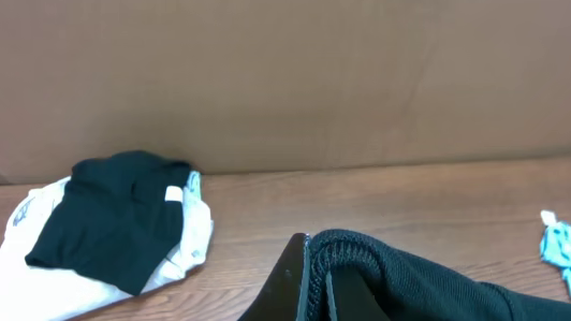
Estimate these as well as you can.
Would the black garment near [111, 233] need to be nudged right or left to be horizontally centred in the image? right
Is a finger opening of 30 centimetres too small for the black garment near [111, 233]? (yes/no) no
